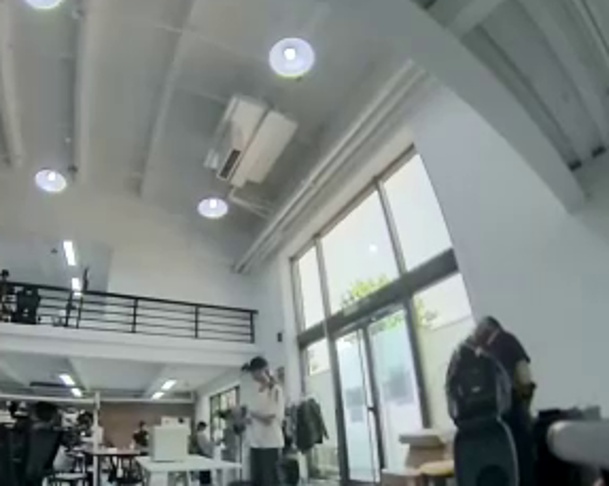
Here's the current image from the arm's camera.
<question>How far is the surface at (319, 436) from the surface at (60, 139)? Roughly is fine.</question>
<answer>It comes to 641cm.</answer>
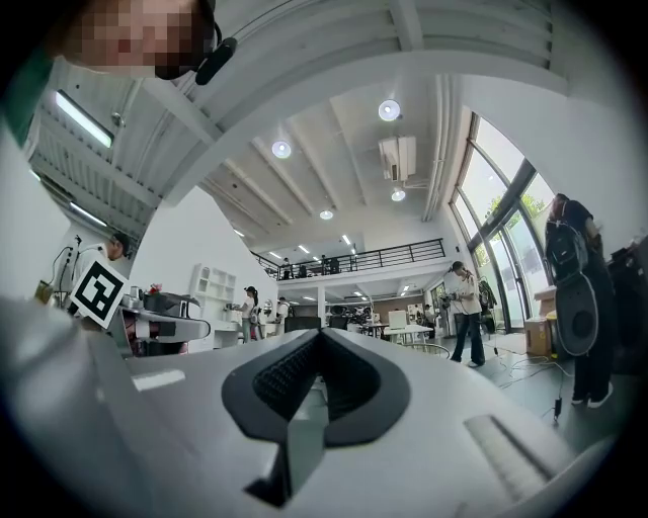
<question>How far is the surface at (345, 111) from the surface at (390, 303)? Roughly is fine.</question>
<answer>It comes to 762cm.</answer>
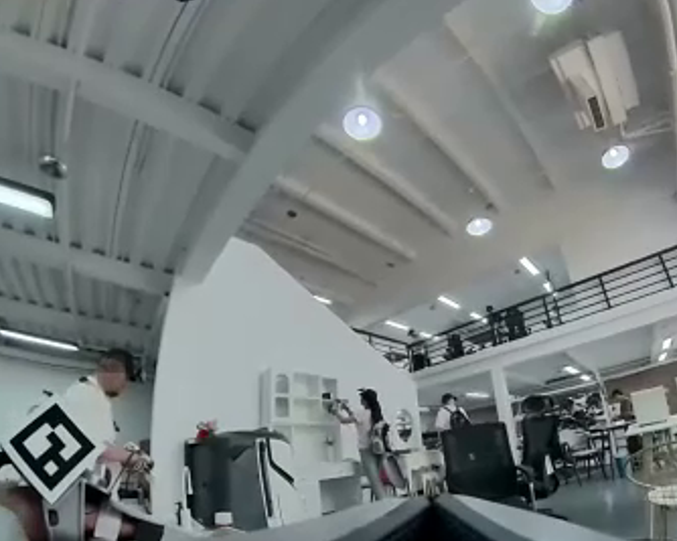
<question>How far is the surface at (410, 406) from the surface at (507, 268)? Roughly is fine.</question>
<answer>It comes to 380cm.</answer>
